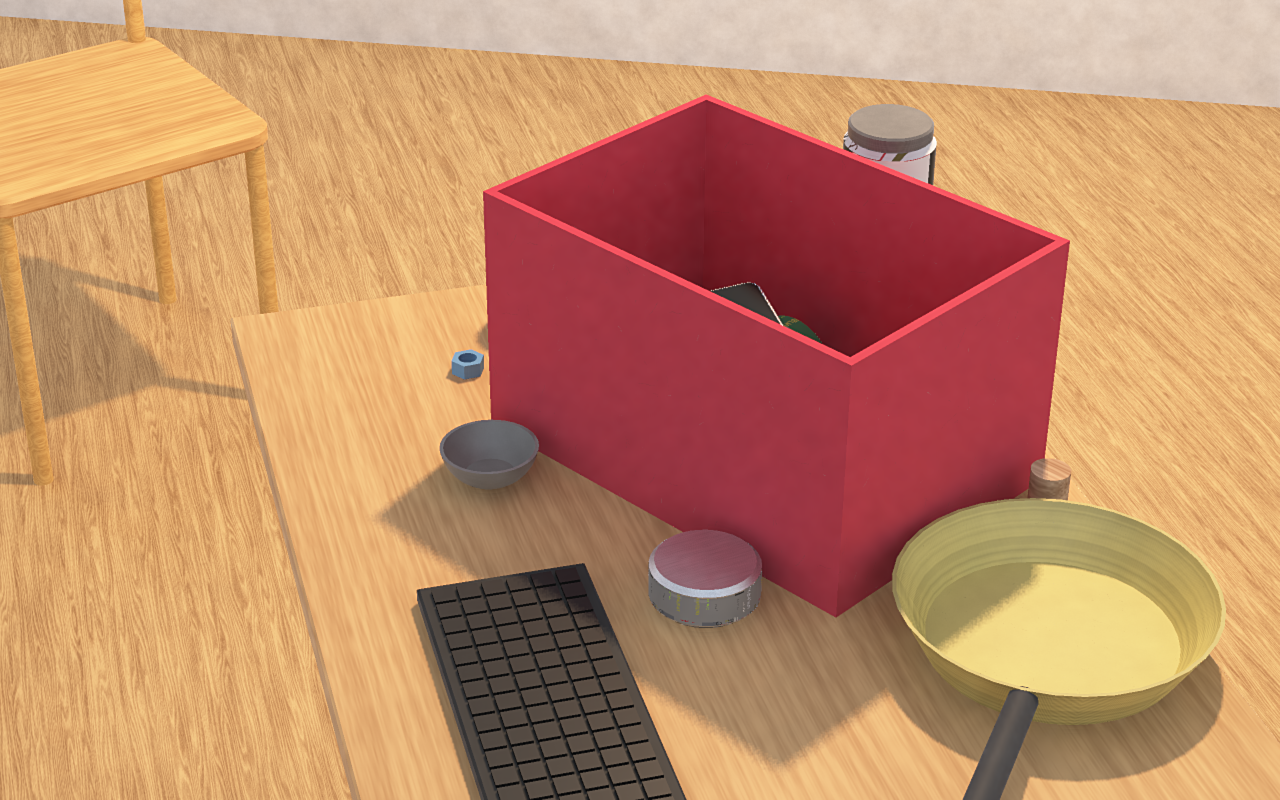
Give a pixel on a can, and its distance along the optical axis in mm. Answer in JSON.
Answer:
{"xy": [705, 578], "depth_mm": 1707}

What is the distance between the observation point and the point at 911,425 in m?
1.699

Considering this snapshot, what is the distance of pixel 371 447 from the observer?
1920 millimetres

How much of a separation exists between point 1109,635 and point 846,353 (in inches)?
15.29

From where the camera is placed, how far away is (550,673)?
164.1 centimetres

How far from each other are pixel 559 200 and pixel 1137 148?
2619 mm

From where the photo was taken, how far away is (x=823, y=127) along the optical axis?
4.369 metres

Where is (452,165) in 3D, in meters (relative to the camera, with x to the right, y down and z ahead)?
(-0.343, -0.429, 4.224)

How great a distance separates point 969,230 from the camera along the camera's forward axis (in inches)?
71.85

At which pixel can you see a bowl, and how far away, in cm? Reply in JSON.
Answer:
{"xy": [489, 453], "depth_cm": 190.1}

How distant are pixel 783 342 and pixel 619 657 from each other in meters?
0.255

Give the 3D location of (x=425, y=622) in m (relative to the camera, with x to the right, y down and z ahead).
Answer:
(-0.159, 0.164, 1.707)

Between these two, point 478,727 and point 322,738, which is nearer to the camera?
point 478,727

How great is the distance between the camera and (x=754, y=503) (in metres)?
1.741

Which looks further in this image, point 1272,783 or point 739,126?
point 739,126

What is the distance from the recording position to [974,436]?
5.820 ft

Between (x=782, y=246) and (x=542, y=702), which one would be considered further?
(x=782, y=246)

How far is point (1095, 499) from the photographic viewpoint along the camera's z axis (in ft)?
10.883

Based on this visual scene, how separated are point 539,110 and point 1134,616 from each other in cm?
285.5
